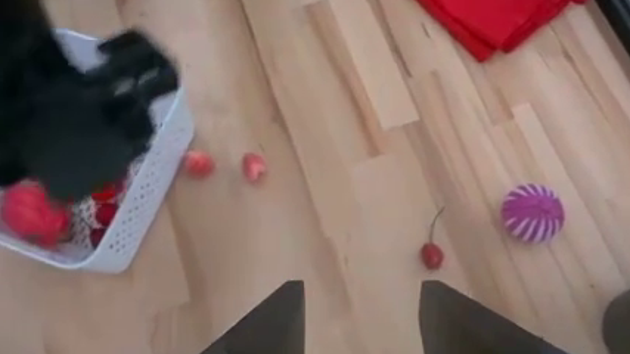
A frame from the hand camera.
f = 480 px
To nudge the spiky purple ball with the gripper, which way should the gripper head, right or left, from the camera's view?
Right

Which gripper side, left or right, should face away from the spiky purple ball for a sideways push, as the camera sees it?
Left

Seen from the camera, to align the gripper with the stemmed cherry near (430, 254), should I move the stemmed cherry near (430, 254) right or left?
Left

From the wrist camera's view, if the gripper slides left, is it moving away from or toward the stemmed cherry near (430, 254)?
Away from

